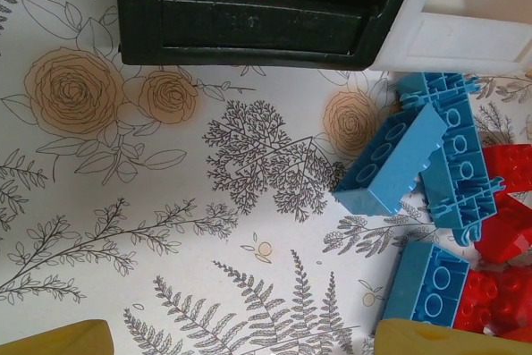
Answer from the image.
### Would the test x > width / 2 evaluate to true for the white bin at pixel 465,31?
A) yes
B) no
A)

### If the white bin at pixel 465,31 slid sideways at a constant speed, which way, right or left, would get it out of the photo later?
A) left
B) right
A)

